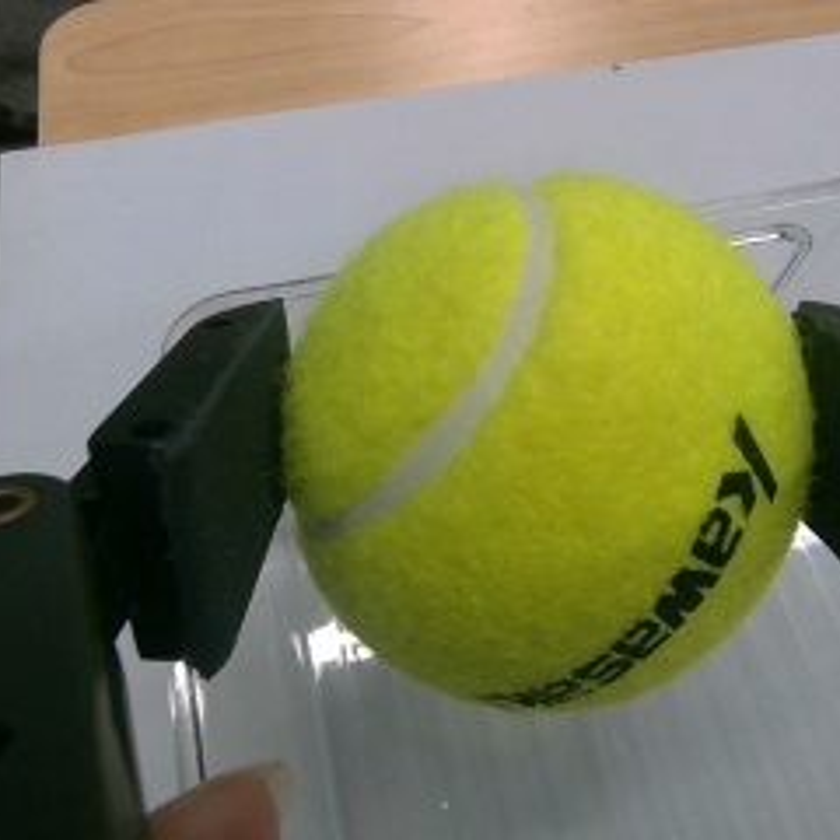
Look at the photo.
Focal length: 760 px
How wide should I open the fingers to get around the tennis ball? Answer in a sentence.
The physical width of the tennis ball comes out to 6.5 cm.
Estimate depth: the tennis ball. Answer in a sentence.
The image puts the tennis ball at a depth of 7.7 cm.
